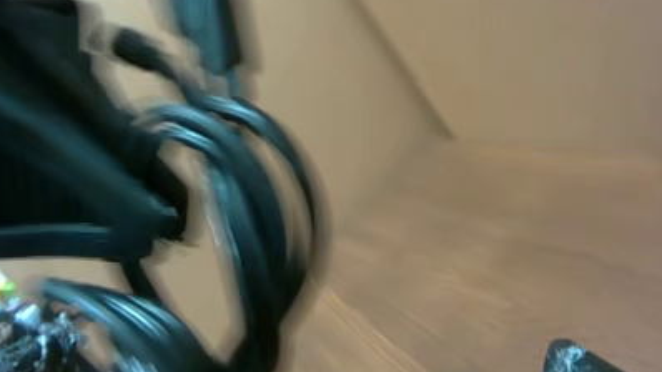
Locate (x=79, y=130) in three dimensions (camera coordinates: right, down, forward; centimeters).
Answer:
(-6.6, -1.5, 13.8)

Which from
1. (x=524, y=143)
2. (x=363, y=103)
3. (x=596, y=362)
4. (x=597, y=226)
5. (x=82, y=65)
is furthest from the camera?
(x=363, y=103)

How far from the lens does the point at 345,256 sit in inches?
38.26

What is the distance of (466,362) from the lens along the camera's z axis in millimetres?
596

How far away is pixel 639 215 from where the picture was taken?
59.6cm

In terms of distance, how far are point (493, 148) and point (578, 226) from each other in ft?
0.992

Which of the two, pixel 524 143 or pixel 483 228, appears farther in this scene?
pixel 524 143

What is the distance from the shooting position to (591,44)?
0.609 metres

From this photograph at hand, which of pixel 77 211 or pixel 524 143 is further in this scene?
pixel 524 143

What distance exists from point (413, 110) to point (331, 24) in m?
0.240

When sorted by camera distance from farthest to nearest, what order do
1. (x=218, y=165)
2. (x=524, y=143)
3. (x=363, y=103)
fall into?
1. (x=363, y=103)
2. (x=524, y=143)
3. (x=218, y=165)

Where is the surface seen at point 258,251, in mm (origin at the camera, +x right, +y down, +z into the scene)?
(-15, 14, 113)

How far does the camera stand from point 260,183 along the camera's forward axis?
11.8 centimetres

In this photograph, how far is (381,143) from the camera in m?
1.083

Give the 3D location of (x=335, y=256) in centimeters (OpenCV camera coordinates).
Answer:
(0.7, 12.9, 99.6)

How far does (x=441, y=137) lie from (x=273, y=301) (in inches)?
39.37

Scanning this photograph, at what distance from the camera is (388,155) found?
43.02 inches

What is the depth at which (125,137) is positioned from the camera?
14.0 cm

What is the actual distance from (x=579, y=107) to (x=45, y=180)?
69.2 cm

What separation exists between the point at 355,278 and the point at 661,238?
0.458 m

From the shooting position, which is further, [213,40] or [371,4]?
[371,4]

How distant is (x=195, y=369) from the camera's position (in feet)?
0.389

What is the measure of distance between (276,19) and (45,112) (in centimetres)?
89.4
